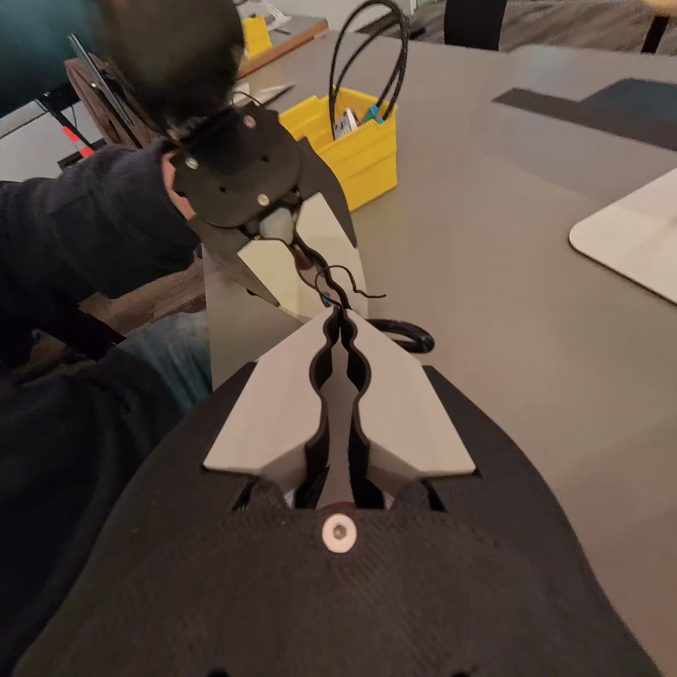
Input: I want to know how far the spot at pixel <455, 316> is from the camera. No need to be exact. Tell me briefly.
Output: It's roughly 28 cm from the lens.
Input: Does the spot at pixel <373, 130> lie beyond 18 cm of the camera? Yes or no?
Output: yes
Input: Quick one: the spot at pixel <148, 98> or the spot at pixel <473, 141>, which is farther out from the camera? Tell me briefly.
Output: The spot at pixel <473, 141> is further away.
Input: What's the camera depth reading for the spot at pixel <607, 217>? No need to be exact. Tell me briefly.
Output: Roughly 29 cm from the viewpoint.
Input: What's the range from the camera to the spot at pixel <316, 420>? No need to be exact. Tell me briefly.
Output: Roughly 7 cm.
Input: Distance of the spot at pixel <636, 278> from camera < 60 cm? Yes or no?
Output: yes
